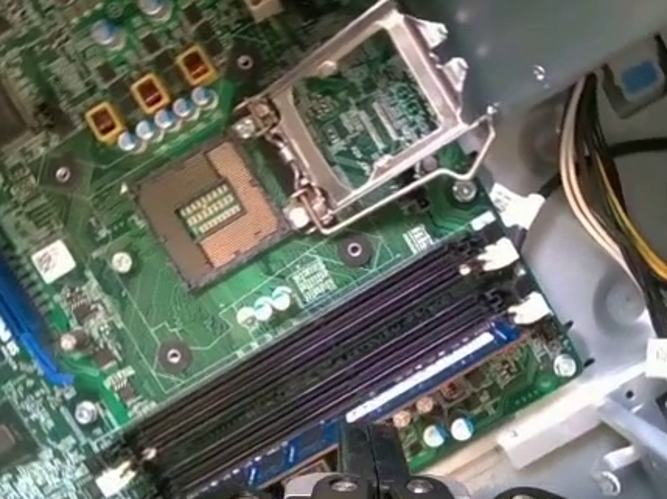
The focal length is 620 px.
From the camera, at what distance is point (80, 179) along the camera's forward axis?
0.22 meters

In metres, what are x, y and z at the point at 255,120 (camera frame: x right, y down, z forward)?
(-0.027, -0.044, 0.212)

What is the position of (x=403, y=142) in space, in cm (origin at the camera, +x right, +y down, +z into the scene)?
(2.4, -3.7, 21.5)

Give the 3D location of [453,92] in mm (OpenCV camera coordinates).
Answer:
(36, -48, 189)

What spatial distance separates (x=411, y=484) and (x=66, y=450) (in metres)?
0.15

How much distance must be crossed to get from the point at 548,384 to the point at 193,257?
134mm

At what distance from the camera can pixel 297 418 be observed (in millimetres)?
213

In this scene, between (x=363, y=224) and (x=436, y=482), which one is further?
(x=363, y=224)

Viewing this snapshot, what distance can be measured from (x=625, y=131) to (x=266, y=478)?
175mm

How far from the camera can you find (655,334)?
0.750 feet

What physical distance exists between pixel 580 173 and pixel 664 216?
0.139 ft

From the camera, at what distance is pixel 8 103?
213 mm

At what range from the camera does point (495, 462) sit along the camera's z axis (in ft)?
0.77

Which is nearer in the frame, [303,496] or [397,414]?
[303,496]

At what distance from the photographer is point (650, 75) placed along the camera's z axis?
224 mm

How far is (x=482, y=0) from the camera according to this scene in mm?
155

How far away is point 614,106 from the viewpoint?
0.736 ft

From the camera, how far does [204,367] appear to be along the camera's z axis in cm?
21.9

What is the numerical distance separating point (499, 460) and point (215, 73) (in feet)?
0.59

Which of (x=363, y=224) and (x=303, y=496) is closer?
(x=303, y=496)

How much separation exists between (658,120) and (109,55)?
197 mm
